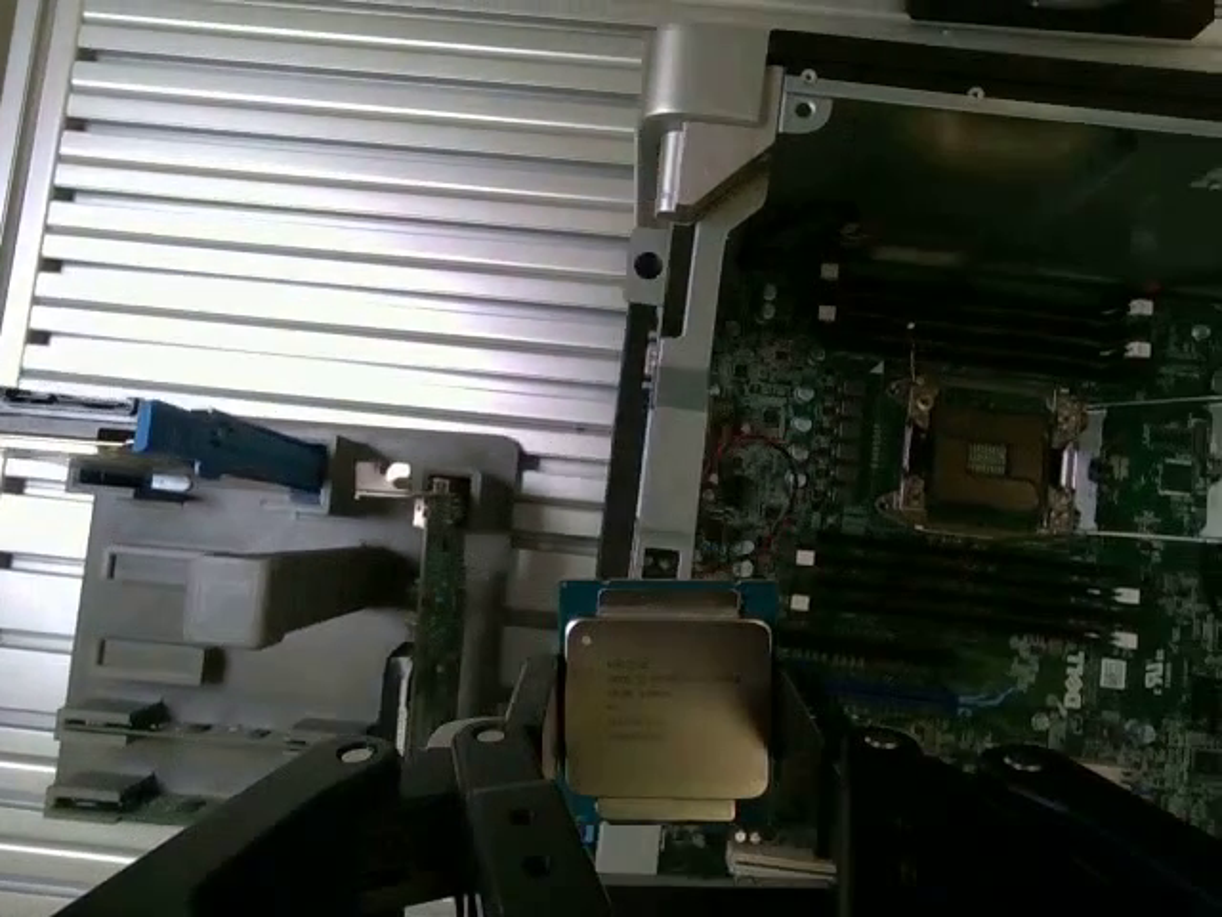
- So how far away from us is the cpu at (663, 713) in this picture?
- 14.0 cm
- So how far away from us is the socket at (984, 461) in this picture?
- 36.1 cm
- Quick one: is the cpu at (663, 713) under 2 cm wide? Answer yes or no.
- no
